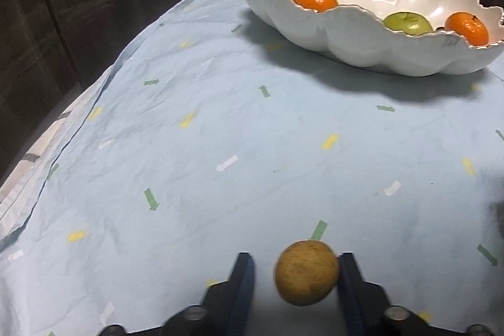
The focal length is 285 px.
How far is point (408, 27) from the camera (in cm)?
18.5
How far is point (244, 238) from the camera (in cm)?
13.5
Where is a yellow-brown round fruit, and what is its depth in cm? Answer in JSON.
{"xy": [306, 278], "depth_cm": 10.5}
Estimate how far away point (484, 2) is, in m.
0.382
